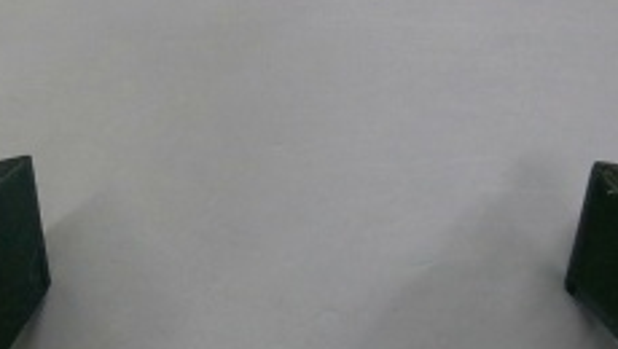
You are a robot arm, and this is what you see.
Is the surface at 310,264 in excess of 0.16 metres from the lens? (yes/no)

No.

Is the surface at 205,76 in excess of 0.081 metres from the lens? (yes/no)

Yes.

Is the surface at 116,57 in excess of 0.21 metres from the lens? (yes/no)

No.

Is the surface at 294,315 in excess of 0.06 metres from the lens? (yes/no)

Yes.

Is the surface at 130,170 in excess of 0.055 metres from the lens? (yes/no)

Yes.

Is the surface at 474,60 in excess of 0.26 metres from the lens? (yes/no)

No.

